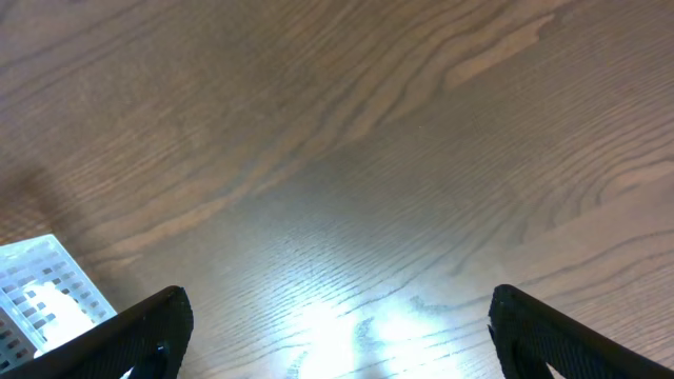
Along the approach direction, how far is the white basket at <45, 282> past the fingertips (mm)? Close to 188mm.
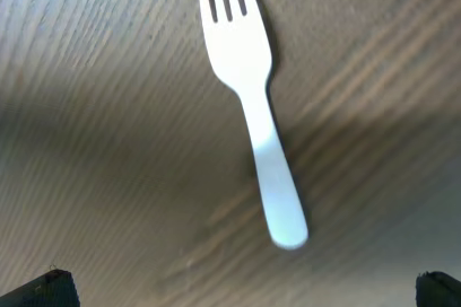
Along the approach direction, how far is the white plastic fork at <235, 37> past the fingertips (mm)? Close to 94mm.
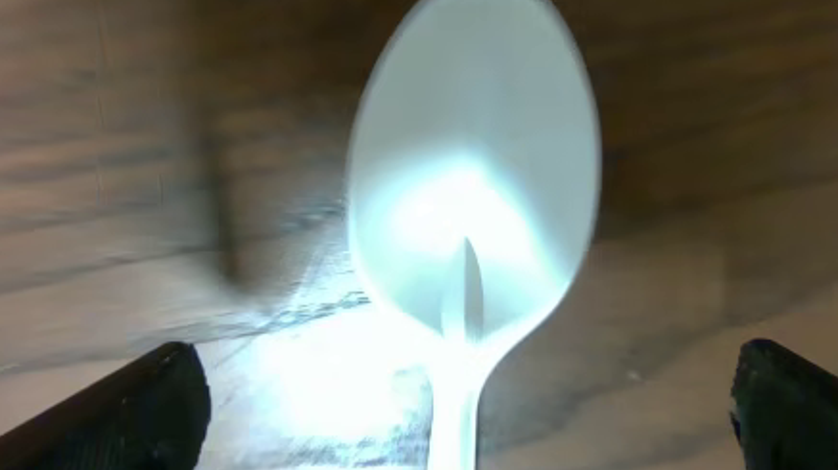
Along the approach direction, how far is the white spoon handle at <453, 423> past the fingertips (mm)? Close to 17mm.
